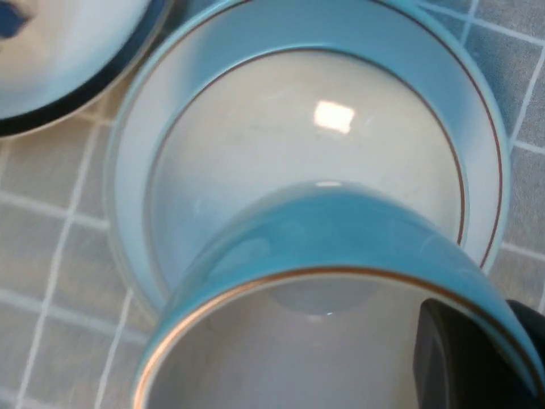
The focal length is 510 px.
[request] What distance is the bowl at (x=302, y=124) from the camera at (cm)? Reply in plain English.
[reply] I'd say 24.1 cm.
